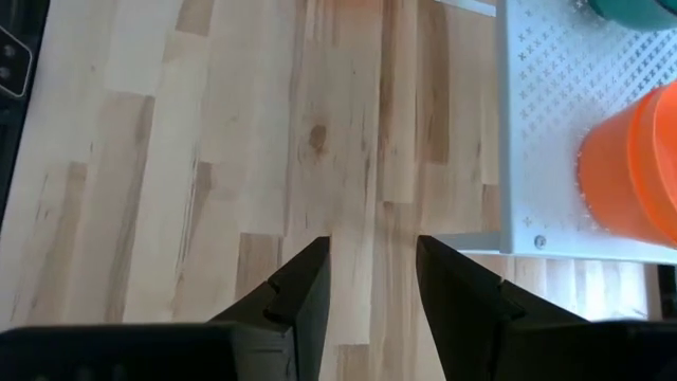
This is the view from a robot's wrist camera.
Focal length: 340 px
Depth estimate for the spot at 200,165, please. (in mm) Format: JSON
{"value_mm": 321}
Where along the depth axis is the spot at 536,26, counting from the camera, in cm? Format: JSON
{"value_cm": 27.3}
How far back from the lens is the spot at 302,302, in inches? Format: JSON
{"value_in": 2.5}
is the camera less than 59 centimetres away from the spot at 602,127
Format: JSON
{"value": true}
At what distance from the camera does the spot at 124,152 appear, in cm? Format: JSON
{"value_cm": 30.4}
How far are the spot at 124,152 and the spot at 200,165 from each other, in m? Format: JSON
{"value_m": 0.065}
